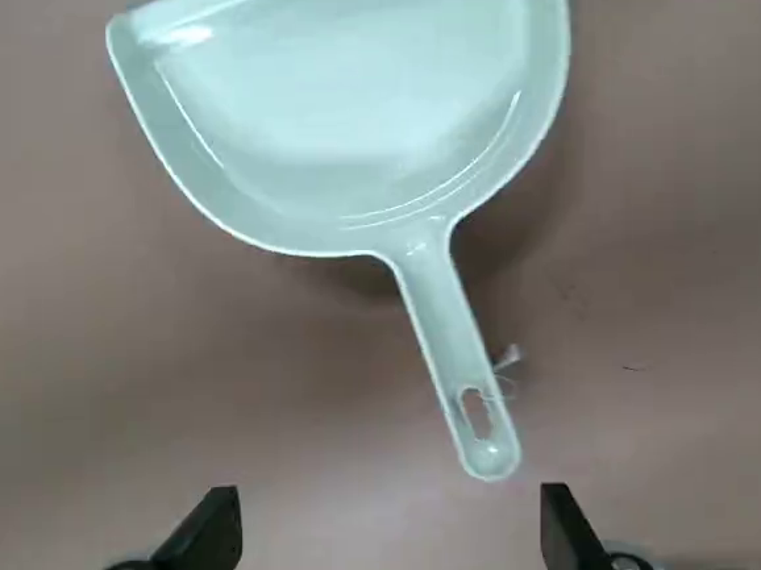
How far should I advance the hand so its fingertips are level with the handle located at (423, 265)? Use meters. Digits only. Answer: 0.103
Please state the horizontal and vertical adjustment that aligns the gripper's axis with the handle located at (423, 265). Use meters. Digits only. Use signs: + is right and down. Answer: (0.008, -0.065)
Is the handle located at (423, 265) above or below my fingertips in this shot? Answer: above
